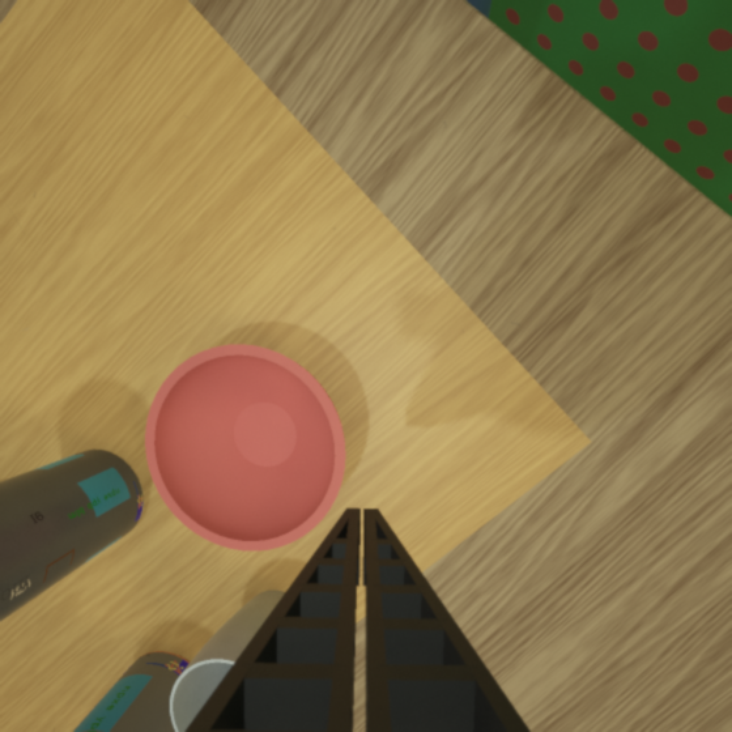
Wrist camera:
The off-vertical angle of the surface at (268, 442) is 90 deg.
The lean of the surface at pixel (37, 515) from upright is 0 deg.
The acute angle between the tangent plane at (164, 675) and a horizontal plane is 90 deg.
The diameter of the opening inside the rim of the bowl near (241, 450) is 0.088 metres.
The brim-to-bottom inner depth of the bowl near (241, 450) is 0.028 metres.
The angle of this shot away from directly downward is 10 deg.
